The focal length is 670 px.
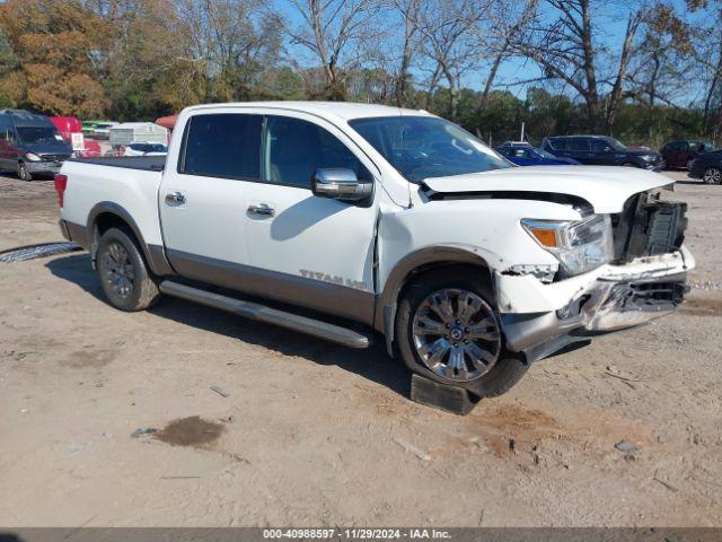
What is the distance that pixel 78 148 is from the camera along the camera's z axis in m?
23.5

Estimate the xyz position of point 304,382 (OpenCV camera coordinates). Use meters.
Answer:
(-0.40, 0.78, 4.73)

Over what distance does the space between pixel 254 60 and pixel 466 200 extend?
1467 inches

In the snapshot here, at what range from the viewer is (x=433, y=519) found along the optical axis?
3152 mm

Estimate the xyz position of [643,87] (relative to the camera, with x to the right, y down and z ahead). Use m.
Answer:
(15.72, -10.20, 37.53)

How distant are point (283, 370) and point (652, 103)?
38537 mm

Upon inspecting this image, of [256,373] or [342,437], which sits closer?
[342,437]

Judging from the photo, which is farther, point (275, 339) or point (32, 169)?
point (32, 169)

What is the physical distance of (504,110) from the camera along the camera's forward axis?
4216 centimetres

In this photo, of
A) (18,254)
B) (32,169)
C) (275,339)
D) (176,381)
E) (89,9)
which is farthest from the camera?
(89,9)

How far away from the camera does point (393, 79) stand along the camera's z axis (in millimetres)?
29375

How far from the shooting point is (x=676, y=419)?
407 centimetres

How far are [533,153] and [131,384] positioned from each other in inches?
718

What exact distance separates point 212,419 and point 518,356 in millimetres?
1906

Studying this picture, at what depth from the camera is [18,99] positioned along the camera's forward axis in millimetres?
54219

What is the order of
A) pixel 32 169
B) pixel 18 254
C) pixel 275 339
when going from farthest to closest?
pixel 32 169, pixel 18 254, pixel 275 339

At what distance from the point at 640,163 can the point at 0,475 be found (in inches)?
929

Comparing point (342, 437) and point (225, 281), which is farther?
point (225, 281)

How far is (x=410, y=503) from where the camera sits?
3.28 meters

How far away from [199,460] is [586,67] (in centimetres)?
3771

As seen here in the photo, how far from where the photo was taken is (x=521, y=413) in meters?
4.20

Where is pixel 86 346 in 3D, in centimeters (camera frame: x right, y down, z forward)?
(-225, 61, 552)

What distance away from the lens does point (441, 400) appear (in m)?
4.22
